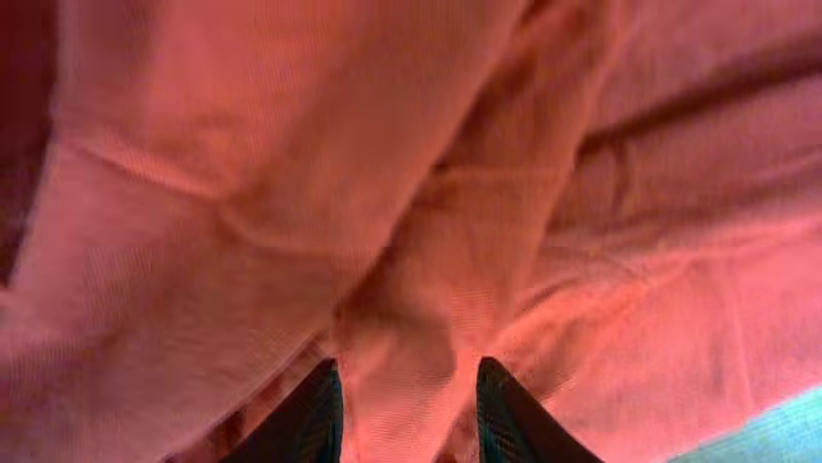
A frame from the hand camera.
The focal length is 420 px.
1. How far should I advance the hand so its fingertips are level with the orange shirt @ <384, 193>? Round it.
roughly 3 centimetres
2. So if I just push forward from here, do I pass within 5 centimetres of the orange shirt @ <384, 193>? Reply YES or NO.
YES
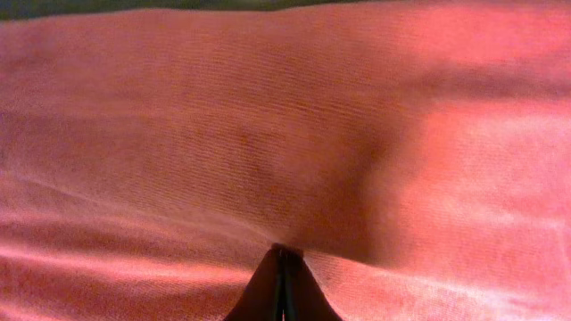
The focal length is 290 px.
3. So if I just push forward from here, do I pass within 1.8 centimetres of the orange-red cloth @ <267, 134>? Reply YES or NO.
NO
